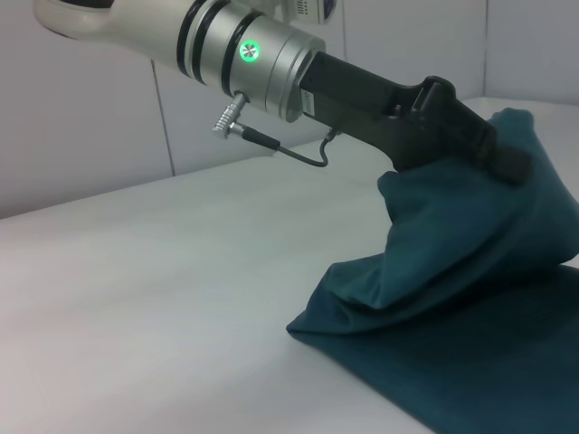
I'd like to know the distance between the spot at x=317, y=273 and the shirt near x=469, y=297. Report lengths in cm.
About 15.1 cm, straight-line.
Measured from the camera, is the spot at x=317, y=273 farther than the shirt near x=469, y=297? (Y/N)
Y.
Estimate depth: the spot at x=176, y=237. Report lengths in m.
0.688 m, roughly.
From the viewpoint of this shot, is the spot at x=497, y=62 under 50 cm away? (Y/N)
N.
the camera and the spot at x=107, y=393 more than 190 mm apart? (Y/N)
Y.
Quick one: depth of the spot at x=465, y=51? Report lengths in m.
I'd estimate 1.248 m.
